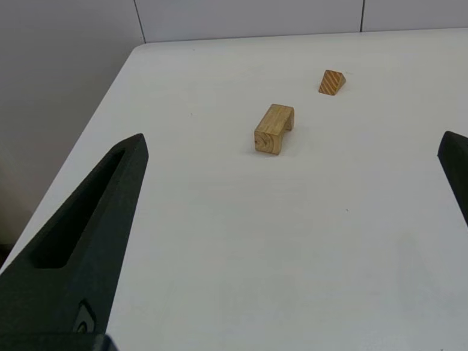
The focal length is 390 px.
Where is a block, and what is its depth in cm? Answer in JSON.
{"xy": [277, 122], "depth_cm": 45.1}
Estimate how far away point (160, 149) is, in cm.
47.2
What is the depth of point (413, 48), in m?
0.651
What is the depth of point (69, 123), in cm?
85.2
